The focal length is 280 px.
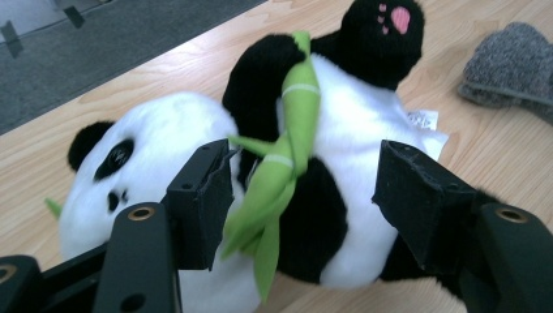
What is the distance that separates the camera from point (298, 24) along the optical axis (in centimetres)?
31.5

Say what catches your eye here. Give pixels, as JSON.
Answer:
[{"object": "panda", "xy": [352, 131]}, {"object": "green bamboo", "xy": [287, 157]}]

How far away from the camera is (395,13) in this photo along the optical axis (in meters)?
0.151

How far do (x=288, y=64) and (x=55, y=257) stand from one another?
0.216 m

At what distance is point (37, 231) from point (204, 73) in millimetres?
190

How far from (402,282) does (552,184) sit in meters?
0.164

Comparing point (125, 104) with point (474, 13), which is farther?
point (474, 13)

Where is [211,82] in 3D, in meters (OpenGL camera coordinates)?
(-0.063, 0.072, -0.277)

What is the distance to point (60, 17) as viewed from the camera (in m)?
1.212

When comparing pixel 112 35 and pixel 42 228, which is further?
pixel 112 35

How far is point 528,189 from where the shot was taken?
0.239 m

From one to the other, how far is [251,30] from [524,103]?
0.930 ft

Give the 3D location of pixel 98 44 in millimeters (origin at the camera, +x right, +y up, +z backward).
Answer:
(-733, 460, -1155)

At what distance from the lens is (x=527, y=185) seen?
0.240m

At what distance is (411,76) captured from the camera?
288mm

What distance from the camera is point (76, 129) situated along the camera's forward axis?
9.92 inches

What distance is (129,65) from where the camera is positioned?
1.114 m

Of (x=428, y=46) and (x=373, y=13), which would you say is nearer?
(x=373, y=13)
